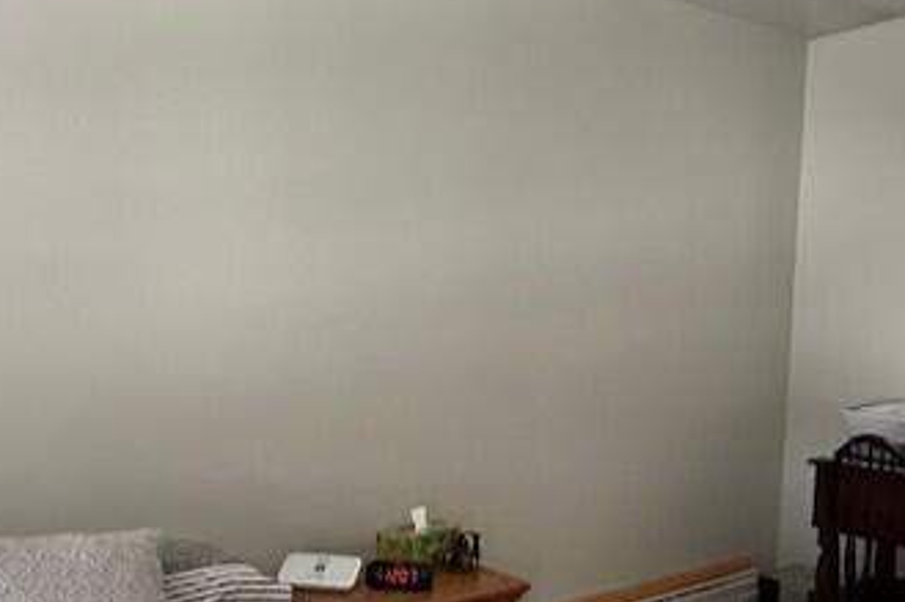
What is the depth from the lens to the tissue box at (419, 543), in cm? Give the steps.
Opposite edges: (375, 537), (452, 547)
Actual span parallel to the image plane: about 21.1 cm
Apparent span = sqrt((452 - 375)^2 + (547 - 537)^2) = 78 px
Focal length: about 930 px
Distance = focal length * actual span / apparent span = 930 * 21.1 / 78 = 251.6 cm
